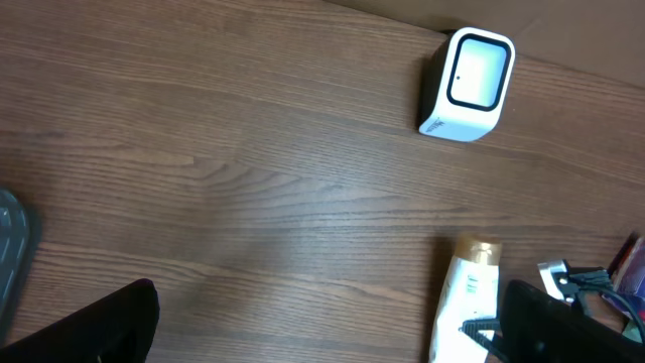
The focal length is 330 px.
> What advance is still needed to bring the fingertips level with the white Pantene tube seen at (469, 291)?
Around 22.0 centimeters to go.
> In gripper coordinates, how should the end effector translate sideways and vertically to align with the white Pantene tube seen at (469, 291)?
The gripper should go 17.1 centimeters to the right and 21.4 centimeters down.
